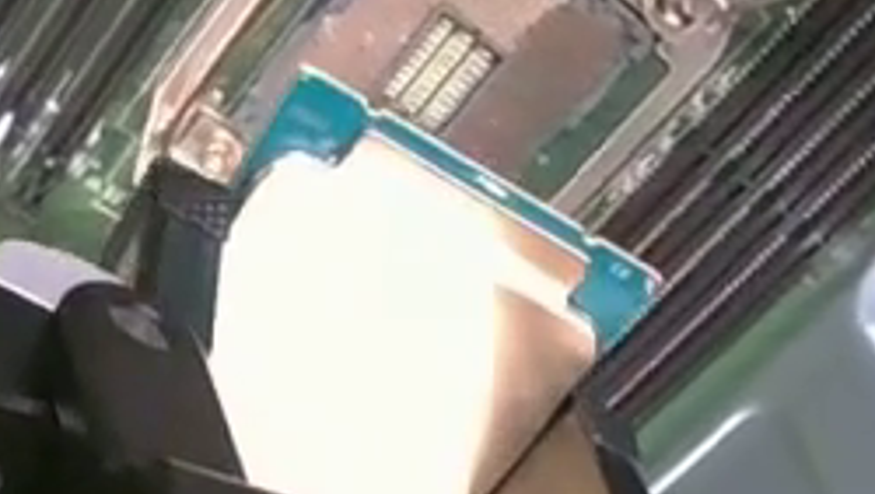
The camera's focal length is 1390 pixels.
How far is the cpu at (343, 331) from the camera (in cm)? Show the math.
Actual size: about 3.9 cm
Opposite edges: (223, 259), (526, 441)
Size in the image = sqrt((526 - 223)^2 + (441 - 259)^2) = 353 px
Depth = focal length * actual size / size in the image = 1390 * 3.9 / 353 = 15.4 cm
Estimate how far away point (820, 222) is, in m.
0.261
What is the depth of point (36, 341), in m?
0.115
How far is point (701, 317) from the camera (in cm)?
27.2
